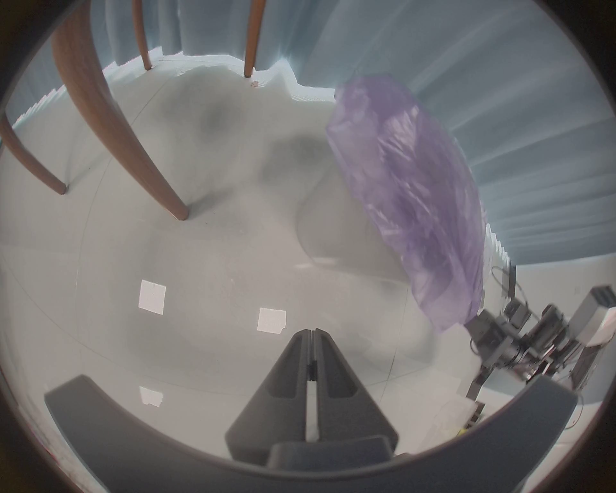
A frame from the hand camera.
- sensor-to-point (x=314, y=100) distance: 384 mm
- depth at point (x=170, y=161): 252 mm
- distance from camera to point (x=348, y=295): 359 mm
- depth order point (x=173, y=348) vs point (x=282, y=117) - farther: point (x=282, y=117)
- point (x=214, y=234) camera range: 278 mm
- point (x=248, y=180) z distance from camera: 309 mm
